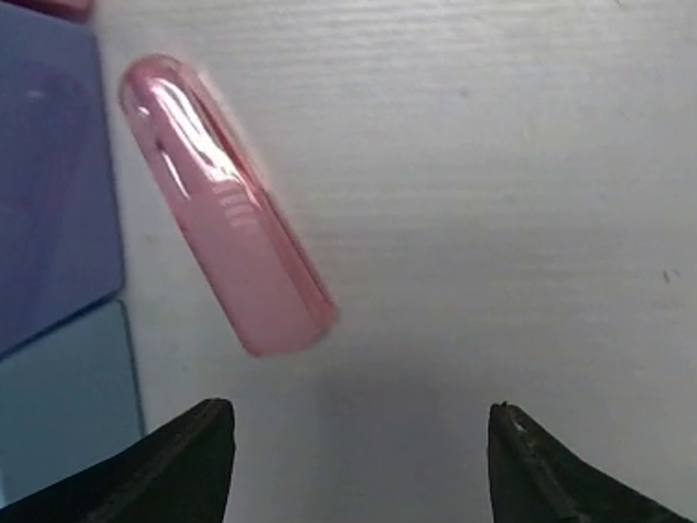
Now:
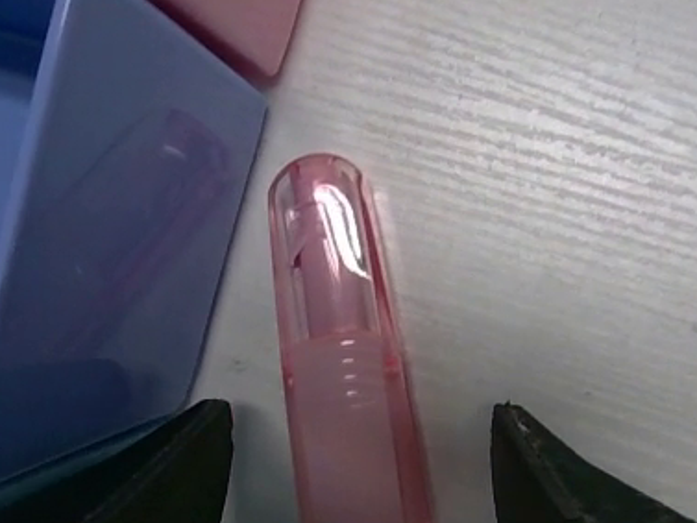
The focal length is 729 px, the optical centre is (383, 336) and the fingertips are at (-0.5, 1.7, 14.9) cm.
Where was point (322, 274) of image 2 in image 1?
[180, 147]
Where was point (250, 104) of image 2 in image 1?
[78, 37]
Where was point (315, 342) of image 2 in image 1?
[195, 198]
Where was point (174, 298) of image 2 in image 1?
[81, 204]
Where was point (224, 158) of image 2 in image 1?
[76, 85]
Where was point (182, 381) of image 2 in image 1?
[114, 268]
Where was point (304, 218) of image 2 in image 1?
[151, 111]
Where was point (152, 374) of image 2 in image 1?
[91, 270]
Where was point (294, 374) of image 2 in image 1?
[190, 228]
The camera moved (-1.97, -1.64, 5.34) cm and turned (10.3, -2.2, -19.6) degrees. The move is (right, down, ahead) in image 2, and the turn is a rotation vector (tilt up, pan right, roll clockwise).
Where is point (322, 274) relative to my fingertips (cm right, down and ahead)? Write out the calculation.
Match in image 1: (180, 147)
Lens distortion: small
Without the rotation = (180, 147) rotated by (-10.3, 2.2, 19.6) degrees = (266, 231)
Parallax in x = 266 - 322 = -56 px
Pixels from centre = 266 - 383 = -117 px
Depth = (focal length * move right - pixels from centre * move ahead) / parallax = (729 * (-1.97) - (-117) * 5.34) / (-56) = (-1436.13 - (-624.78)) / (-56) = -811.35 / (-56) = 14.5 cm
Right of the camera = (x - centre x) * depth / focal length = (322 - 383) * 14.5 / 729 = -1.2 cm
Down from the camera = (y - centre y) * depth / focal length = (274 - 336) * 14.5 / 729 = -1.2 cm
From the fingertips = (right, down, depth) - fingertips = (-1.2, -1.2, 14.5) - (-0.5, 1.7, 14.9) = (-0.7, -2.9, -0.4) cm
If I closed now, would that point be between the fingertips? no
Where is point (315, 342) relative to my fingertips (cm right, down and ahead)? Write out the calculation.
Match in image 1: (195, 198)
Lens distortion: small
Without the rotation = (195, 198) rotated by (-10.3, 2.2, 19.6) degrees = (262, 280)
Parallax in y = 280 - 342 = -62 px
Pixels from centre = 280 - 336 = -56 px
Depth = (focal length * move down - pixels from centre * move ahead) / parallax = (729 * (-1.64) - (-56) * 5.34) / (-62) = (-1195.56 - (-299.04)) / (-62) = -896.52 / (-62) = 14.5 cm
Right of the camera = (x - centre x) * depth / focal length = (315 - 383) * 14.5 / 729 = -1.4 cm
Down from the camera = (y - centre y) * depth / focal length = (342 - 336) * 14.5 / 729 = 0.1 cm
From the fingertips = (right, down, depth) - fingertips = (-1.4, 0.1, 14.5) - (-0.5, 1.7, 14.9) = (-0.9, -1.6, -0.4) cm
If I closed now, would that point be between the fingertips? maybe
